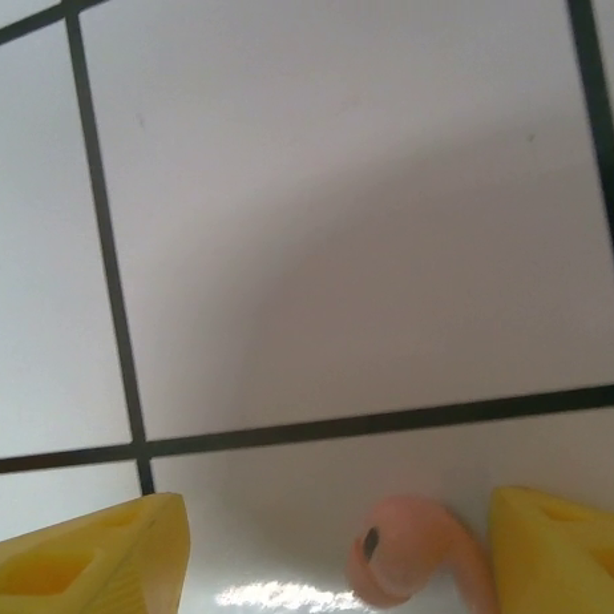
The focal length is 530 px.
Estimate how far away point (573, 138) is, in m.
0.088
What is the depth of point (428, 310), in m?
0.096
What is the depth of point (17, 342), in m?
0.123
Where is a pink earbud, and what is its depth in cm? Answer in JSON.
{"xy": [409, 538], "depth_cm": 8.7}
